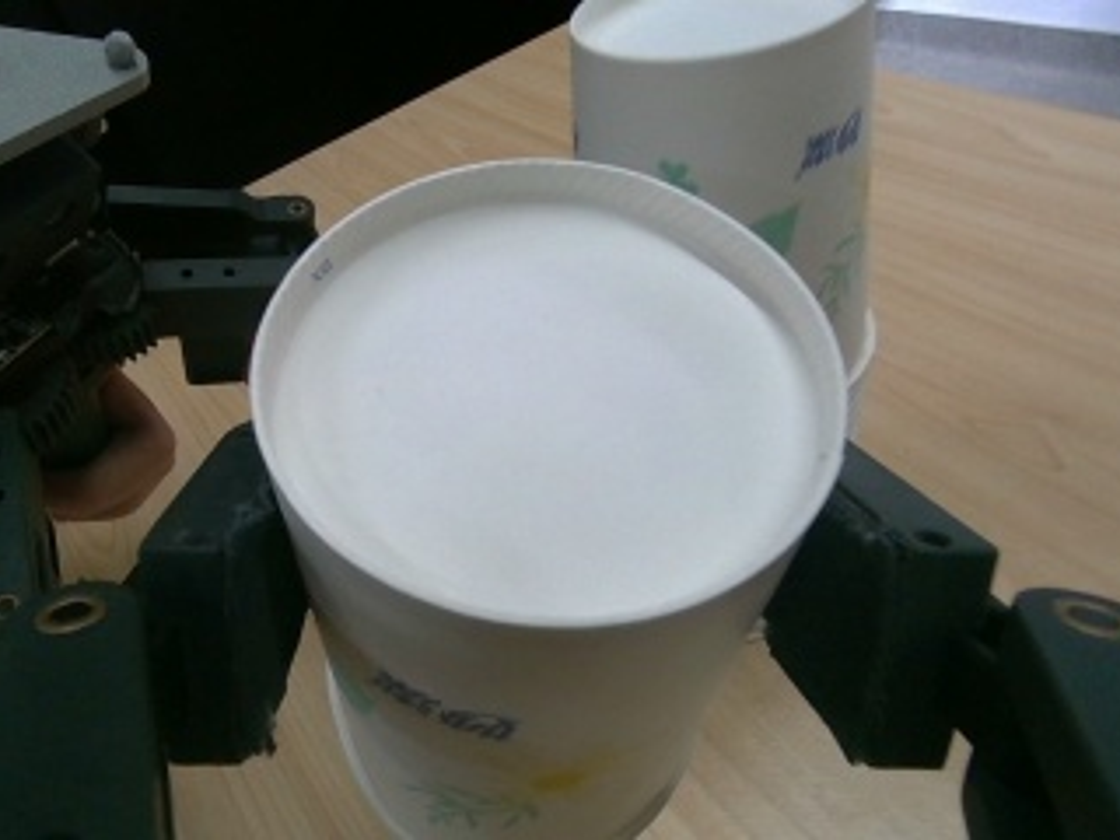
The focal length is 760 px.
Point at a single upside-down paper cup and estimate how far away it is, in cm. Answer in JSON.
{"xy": [540, 509], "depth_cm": 6.7}
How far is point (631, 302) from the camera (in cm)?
7.9
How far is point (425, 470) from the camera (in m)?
0.07
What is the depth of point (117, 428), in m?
0.22
